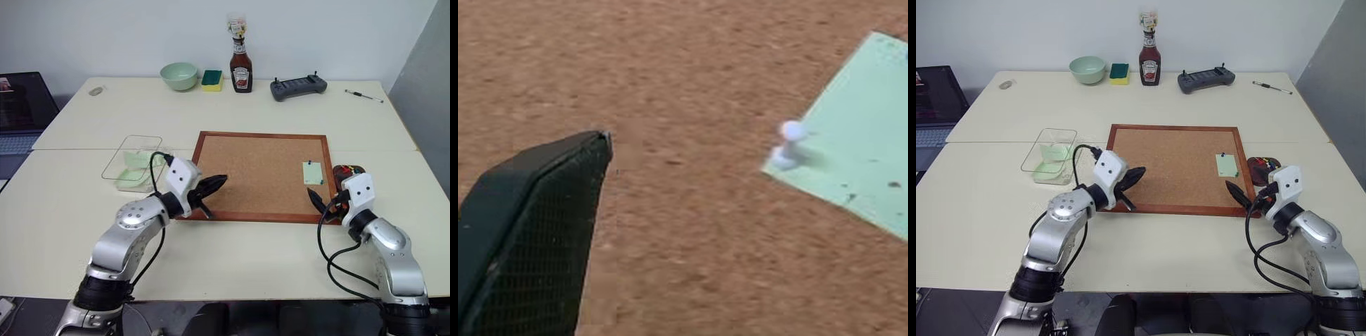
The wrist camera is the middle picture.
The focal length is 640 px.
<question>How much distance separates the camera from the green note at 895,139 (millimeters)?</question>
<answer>172 mm.</answer>
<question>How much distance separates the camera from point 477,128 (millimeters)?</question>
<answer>180 mm.</answer>
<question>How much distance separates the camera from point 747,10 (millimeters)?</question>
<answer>216 mm.</answer>
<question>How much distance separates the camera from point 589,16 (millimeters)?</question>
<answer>214 mm.</answer>
